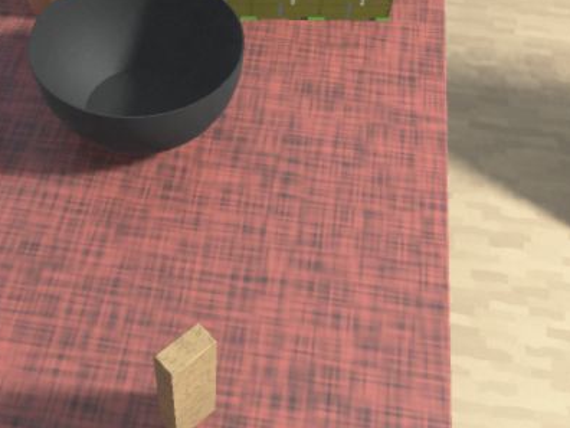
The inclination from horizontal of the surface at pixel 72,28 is 74 deg.
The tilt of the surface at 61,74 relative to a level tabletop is 59 deg.
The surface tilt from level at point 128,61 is 44 deg.
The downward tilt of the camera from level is 53 deg.
